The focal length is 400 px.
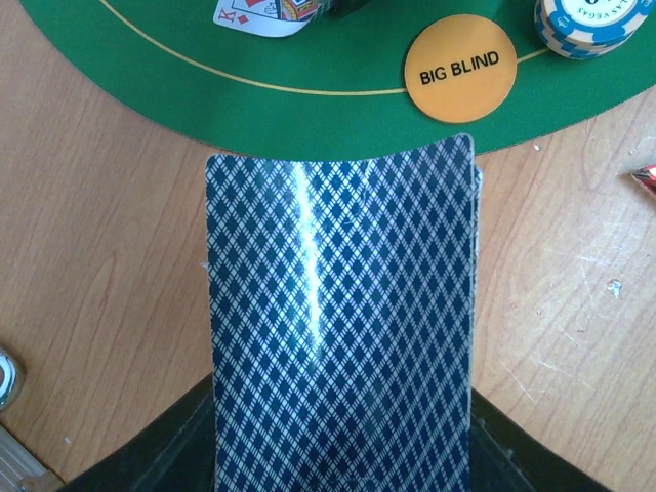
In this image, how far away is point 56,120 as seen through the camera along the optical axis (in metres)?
0.221

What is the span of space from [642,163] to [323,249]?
17.3 centimetres

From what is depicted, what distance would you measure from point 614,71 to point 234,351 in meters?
0.197

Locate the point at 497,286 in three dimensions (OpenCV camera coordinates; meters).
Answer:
(0.079, 0.018, 0.184)

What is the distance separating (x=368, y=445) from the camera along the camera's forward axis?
0.255ft

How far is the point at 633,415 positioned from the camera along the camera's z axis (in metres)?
0.175

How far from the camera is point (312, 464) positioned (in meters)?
0.079

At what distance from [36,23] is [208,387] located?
249mm

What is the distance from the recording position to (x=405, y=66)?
0.607ft

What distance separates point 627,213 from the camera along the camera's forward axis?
17.4 cm

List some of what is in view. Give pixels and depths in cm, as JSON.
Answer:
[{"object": "table", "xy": [92, 256], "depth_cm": 21.9}, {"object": "orange disc", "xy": [458, 68], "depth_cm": 18.0}, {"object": "card deck", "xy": [341, 318], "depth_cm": 7.7}, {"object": "round green mat", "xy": [154, 72], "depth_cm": 20.9}]

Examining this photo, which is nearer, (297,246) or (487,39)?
(297,246)

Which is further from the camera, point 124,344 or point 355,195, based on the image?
point 124,344

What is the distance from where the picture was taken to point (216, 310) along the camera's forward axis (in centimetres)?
7.6

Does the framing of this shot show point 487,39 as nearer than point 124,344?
Yes

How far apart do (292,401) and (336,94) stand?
15.5 centimetres

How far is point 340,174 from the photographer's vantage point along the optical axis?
0.254 ft

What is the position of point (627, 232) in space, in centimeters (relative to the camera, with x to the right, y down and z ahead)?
(13.3, -0.7, 17.4)
